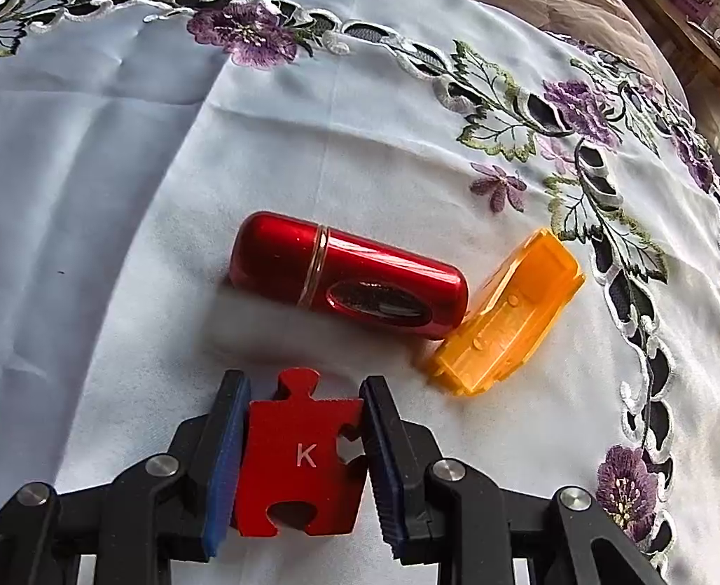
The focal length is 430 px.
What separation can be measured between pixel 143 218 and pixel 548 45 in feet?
0.976

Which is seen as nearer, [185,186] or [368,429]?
[368,429]

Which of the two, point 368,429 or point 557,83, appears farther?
point 557,83

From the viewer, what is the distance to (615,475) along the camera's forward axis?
0.140 metres

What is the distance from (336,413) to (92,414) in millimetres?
68

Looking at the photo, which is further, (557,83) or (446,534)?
(557,83)

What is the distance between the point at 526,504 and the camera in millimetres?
76

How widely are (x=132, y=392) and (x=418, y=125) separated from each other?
156 mm

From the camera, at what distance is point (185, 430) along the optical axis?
0.289 ft

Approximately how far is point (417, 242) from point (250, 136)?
75 millimetres

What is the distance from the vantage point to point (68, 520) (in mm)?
58

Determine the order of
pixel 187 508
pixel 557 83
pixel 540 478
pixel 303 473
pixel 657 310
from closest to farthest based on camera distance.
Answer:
pixel 187 508, pixel 303 473, pixel 540 478, pixel 657 310, pixel 557 83

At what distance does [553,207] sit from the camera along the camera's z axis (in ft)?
0.606

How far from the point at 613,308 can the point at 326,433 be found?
147 millimetres

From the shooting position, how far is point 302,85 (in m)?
0.173

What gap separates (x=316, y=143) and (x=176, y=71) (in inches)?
2.83

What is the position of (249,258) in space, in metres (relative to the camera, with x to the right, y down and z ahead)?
(-0.030, -0.009, 0.115)

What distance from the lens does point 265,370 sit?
0.122 m

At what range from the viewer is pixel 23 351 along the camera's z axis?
0.098 meters

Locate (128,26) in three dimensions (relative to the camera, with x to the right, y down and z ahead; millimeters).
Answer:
(-111, -133, 161)

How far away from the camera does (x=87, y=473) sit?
0.092m

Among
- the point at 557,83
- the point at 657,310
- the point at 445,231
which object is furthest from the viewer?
the point at 557,83

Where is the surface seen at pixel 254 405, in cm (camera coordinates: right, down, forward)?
(-2.6, 2.9, 10.3)
